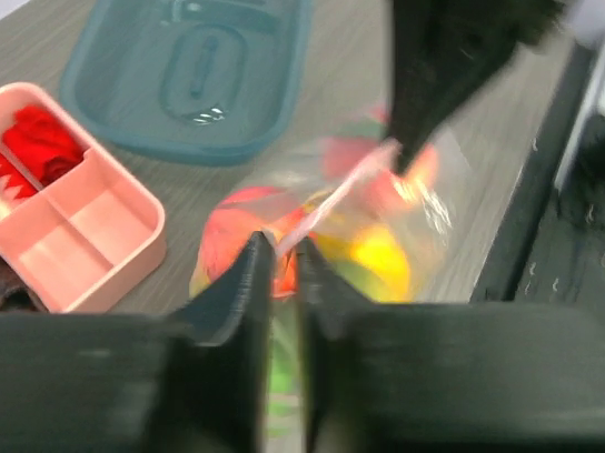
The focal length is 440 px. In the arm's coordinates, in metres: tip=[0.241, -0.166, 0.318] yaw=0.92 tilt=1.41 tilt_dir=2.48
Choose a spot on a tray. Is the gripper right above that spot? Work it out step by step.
Tray: pixel (85, 239)
Going straight down, the gripper lands at: (268, 371)
Error right in the image ≈ -0.193 m
Error up in the image ≈ 0.127 m
Image right, in the arm's axes = (cos(yaw), sin(yaw)) = (cos(0.92), sin(0.92)) = (0.606, 0.796)
Image up, in the arm's axes = (-sin(yaw), cos(yaw)) = (-0.796, 0.606)
Move = error right × image right + error up × image up = -0.193 × (0.606, 0.796) + 0.127 × (-0.796, 0.606) = (-0.218, -0.077) m
Goal = tip + move = (0.241, -0.166) + (-0.218, -0.077) = (0.023, -0.243) m
Distance to move = √((-0.218)² + (-0.077)²) = 0.231 m
Lined up (within 0.02 m)? 0.231 ≥ 0.02, so no
